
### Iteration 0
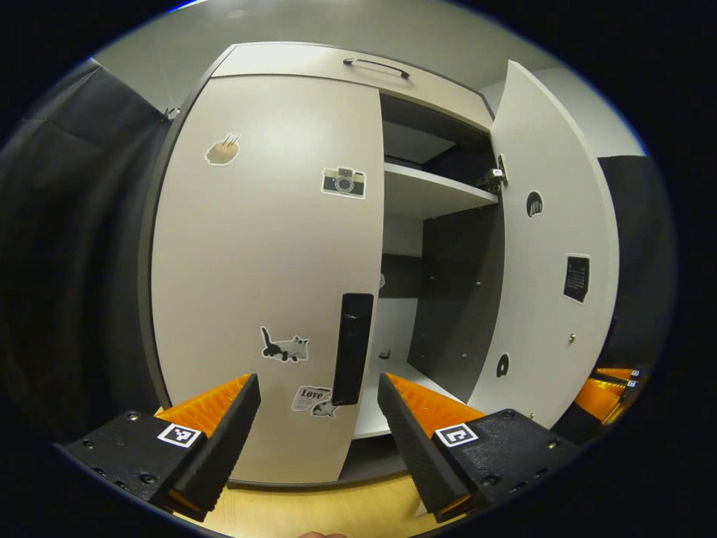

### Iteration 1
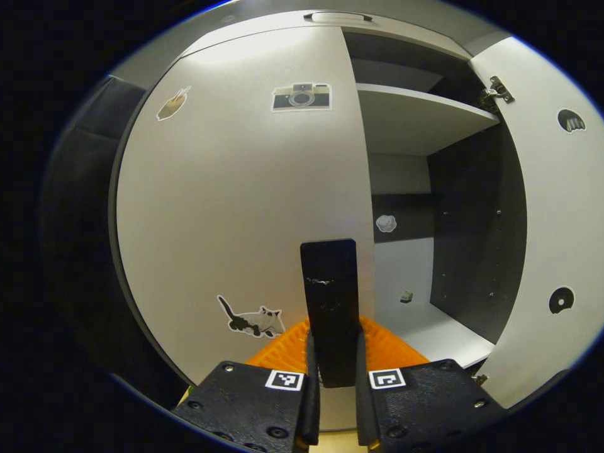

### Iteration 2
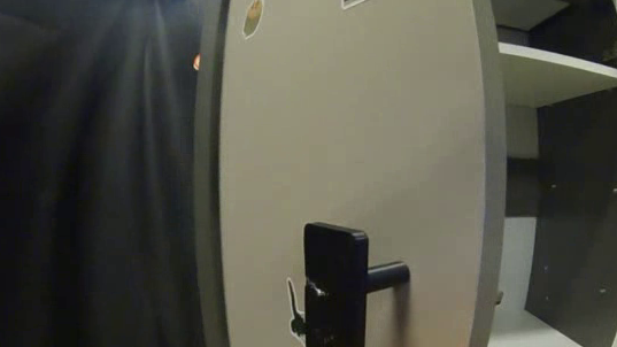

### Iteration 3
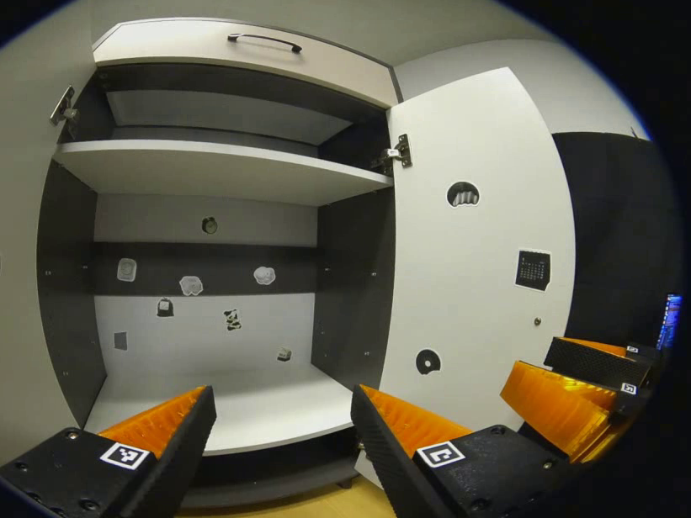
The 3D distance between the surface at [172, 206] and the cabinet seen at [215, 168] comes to 7.8 inches.
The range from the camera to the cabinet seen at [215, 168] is 11.7 inches.
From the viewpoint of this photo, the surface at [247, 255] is 20.0 inches away.
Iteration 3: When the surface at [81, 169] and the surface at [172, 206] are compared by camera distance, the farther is the surface at [172, 206].
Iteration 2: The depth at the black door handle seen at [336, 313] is 4.2 inches.
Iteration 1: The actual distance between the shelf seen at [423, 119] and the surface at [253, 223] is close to 10.7 inches.
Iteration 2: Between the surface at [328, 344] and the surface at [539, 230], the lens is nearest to the surface at [328, 344].
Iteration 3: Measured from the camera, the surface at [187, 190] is 15.3 inches away.
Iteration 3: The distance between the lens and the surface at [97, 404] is 8.6 inches.
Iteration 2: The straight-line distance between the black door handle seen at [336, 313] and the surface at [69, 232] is 26.4 inches.
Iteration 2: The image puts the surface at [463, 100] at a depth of 4.0 inches.
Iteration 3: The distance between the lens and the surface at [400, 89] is 14.6 inches.
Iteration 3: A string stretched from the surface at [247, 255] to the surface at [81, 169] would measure 14.2 inches.
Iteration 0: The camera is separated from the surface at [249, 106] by 7.8 inches.
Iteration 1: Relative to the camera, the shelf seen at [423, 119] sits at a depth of 8.2 inches.
